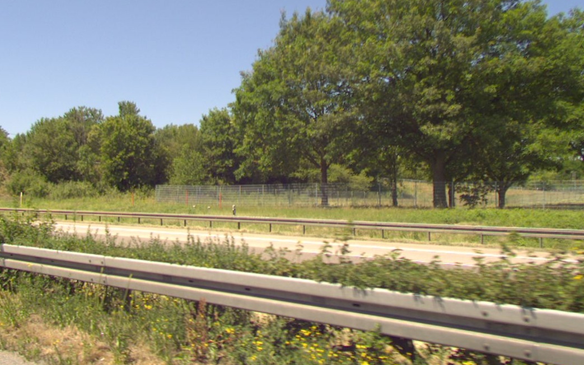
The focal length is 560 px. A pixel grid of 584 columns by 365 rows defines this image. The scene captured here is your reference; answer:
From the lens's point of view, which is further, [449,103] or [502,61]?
[449,103]

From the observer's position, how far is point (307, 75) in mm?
38325

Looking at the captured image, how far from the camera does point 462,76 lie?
3690 centimetres

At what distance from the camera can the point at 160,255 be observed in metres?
14.5

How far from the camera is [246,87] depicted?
165 feet

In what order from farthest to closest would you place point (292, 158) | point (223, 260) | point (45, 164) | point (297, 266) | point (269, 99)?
point (45, 164) → point (292, 158) → point (269, 99) → point (223, 260) → point (297, 266)

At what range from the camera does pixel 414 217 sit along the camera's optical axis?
2857 centimetres

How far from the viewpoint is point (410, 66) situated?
35.0 metres

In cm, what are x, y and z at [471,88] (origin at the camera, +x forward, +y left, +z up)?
(3419, -1032, 532)

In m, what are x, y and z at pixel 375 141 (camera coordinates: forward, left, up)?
(44.67, -6.37, 3.11)

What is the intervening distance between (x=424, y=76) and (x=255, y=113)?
1295 cm

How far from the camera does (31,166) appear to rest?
72.4 metres

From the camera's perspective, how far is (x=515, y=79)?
3769 centimetres

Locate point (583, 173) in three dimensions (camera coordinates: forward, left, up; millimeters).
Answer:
(54876, -26424, 759)

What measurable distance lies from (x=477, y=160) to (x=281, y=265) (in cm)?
3108

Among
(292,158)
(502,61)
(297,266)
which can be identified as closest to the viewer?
(297,266)

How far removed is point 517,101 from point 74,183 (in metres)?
54.9

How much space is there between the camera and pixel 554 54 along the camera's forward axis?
126 ft

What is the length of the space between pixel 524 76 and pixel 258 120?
1771 cm

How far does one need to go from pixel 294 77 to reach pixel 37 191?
4229 cm

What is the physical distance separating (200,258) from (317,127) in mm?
31200

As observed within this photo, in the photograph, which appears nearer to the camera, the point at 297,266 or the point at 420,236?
the point at 297,266

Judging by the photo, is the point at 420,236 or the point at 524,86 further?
the point at 524,86
